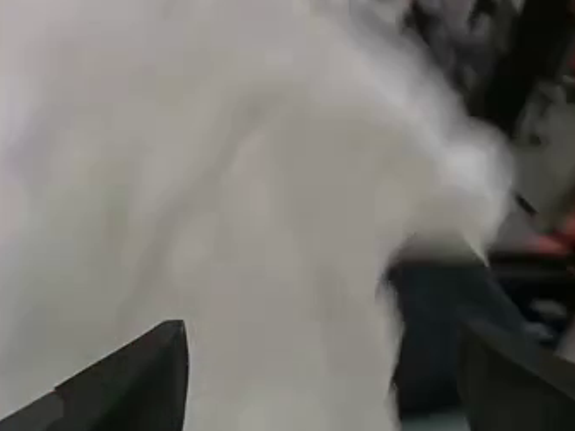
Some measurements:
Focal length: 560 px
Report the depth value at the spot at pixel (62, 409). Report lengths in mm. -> Looks like 67 millimeters.
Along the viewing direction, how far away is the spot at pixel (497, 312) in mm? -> I'd estimate 557 millimeters.
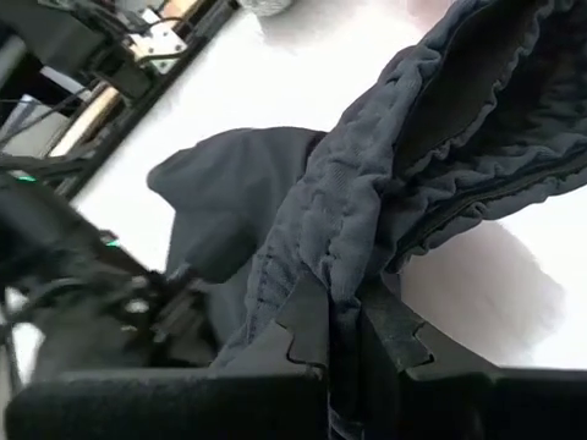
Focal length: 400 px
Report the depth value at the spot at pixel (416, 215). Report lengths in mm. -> Looks like 109 millimeters.
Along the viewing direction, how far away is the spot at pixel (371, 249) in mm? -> I'd estimate 92 millimeters.
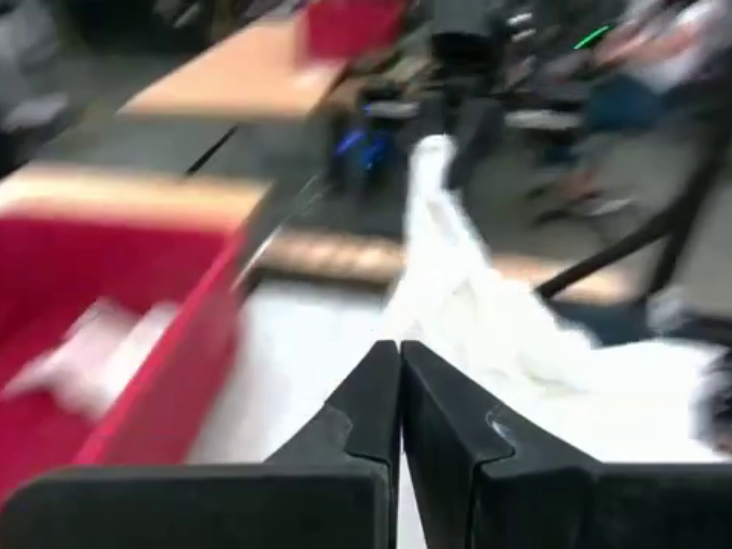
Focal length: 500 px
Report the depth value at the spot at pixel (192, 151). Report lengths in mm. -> Looks like 3191 millimeters.
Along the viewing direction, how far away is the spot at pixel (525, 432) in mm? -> I'd estimate 66 millimeters.
